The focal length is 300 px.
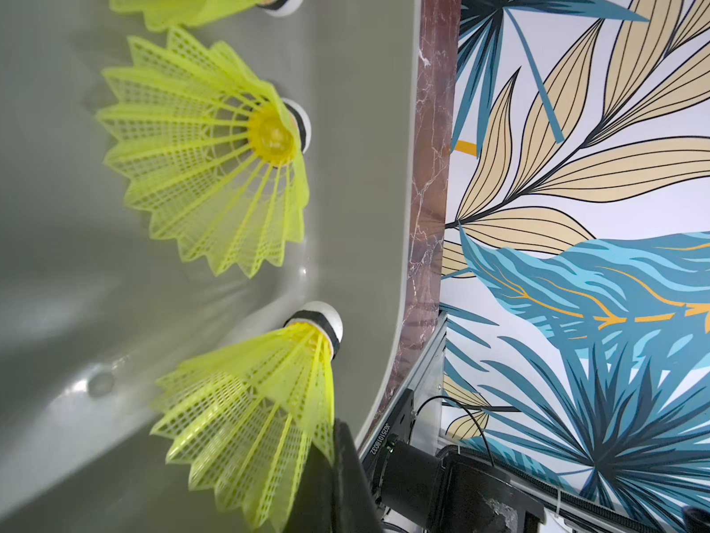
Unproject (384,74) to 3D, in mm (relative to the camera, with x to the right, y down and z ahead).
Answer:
(13, -86, 143)

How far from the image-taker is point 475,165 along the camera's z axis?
512 millimetres

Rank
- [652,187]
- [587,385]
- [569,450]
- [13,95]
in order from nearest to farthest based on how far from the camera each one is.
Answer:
[13,95], [652,187], [587,385], [569,450]

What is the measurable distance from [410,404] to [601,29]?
1.687 feet

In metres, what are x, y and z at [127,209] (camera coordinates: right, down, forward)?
(-0.076, -0.018, 0.093)

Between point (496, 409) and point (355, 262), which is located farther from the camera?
point (496, 409)

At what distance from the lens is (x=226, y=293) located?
13.3 cm

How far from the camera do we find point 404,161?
0.149m

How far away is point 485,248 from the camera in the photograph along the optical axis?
541mm

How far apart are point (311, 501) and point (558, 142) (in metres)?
0.535

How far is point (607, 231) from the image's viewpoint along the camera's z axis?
0.453m

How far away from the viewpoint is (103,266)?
9.0 centimetres

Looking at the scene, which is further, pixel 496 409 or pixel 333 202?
pixel 496 409

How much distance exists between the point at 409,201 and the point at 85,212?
13.2 cm

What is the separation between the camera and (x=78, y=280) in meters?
0.085

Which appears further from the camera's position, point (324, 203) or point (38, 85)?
point (324, 203)

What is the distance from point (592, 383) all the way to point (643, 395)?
2.28 inches

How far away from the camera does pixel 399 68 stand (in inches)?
5.50

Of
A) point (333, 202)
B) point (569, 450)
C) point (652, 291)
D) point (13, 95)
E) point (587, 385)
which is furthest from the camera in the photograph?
point (569, 450)

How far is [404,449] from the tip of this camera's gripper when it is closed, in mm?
285

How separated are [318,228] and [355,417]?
9.6cm

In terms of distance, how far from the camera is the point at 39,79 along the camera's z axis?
72 mm

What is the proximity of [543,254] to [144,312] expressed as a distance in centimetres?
54.5

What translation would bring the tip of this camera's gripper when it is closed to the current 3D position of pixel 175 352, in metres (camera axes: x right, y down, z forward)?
(-0.065, -0.018, 0.020)

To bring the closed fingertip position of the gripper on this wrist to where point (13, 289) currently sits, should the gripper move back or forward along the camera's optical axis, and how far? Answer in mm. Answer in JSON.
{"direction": "back", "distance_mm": 23}

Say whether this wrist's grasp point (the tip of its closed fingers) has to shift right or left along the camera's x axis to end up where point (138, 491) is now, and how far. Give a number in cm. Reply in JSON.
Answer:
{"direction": "left", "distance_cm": 6.9}

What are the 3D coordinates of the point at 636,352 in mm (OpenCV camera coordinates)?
(411, 119, 475)
